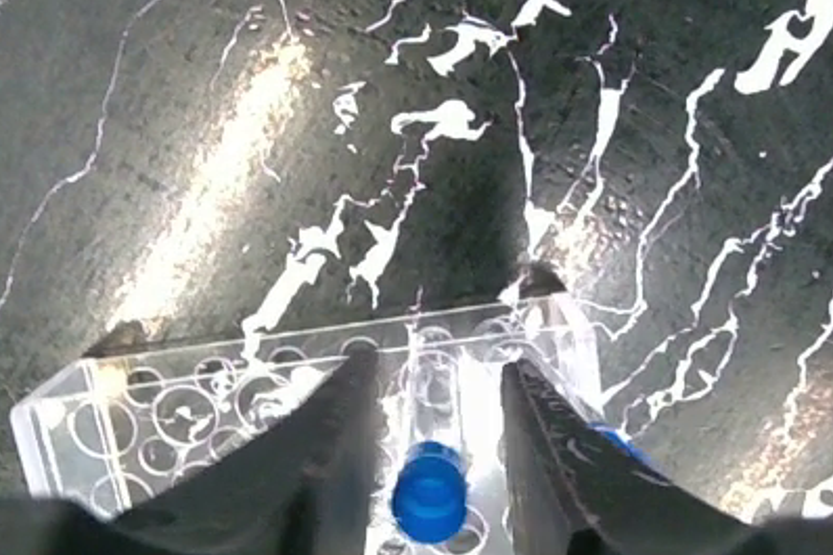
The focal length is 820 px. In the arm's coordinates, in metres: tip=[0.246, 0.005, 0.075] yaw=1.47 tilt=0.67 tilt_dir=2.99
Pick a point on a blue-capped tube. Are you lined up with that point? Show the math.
Blue-capped tube: at (434, 489)
Spot straight below the gripper: (434, 297)
Error right in the image ≈ -0.002 m
Error up in the image ≈ -0.008 m
Image right, in the arm's axes = (cos(yaw), sin(yaw)) = (cos(1.47), sin(1.47)) = (0.101, 0.995)
Image up, in the arm's axes = (-sin(yaw), cos(yaw)) = (-0.995, 0.101)
Move = error right × image right + error up × image up = -0.002 × (0.101, 0.995) + (-0.008) × (-0.995, 0.101) = (0.008, -0.003) m
Goal = tip + move = (0.246, 0.005) + (0.008, -0.003) = (0.254, 0.002) m
Distance to move = √(0.008² + (-0.003)²) = 0.009 m
Lined up (within 0.02 m)? 0.009 < 0.02, so yes
